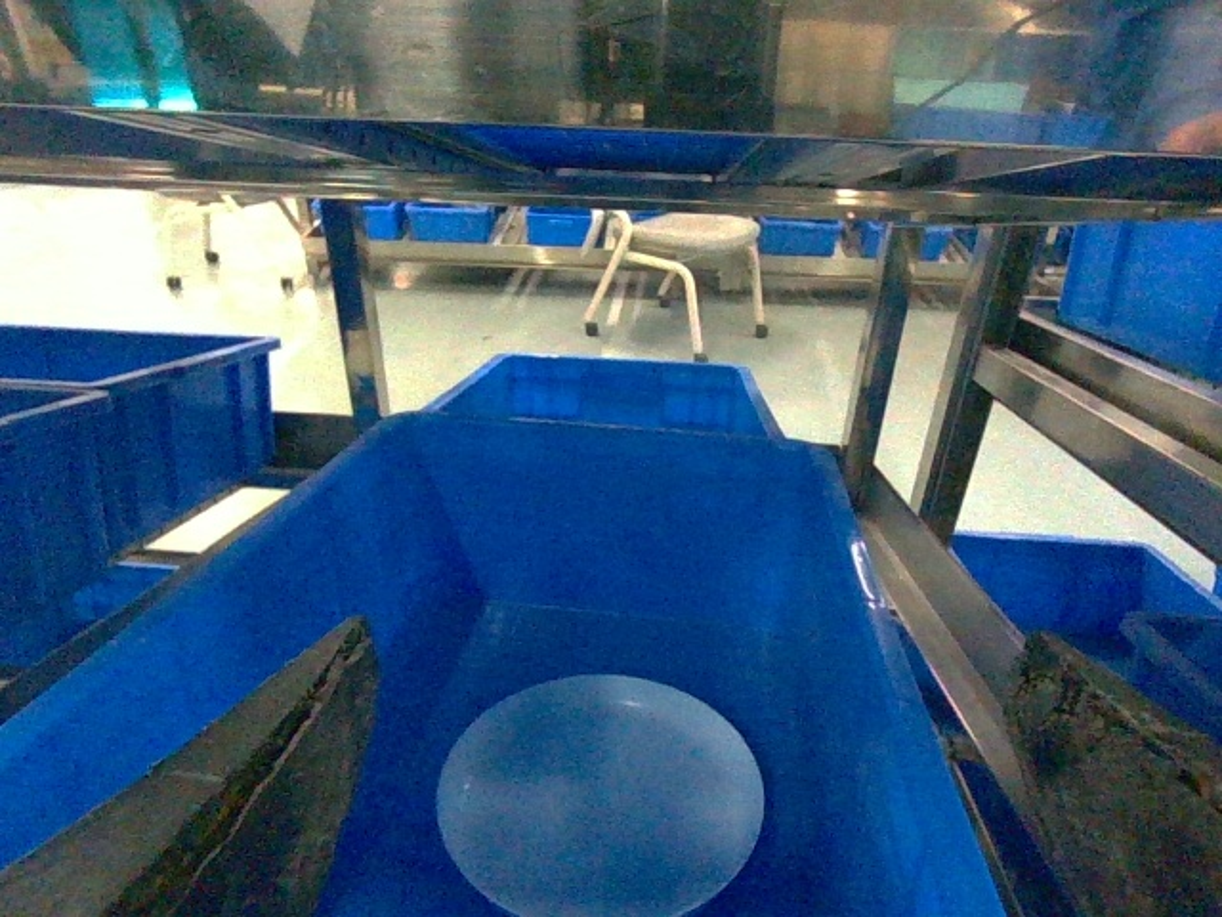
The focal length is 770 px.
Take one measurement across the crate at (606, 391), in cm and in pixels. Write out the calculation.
Physical size: about 33.3 cm
Opposite edges: (464, 381), (761, 402)
Size in pixels = sqrt((761 - 464)^2 + (402 - 381)^2) = 298 px
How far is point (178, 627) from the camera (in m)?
0.342
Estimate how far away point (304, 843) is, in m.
0.082
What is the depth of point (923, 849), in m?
0.258
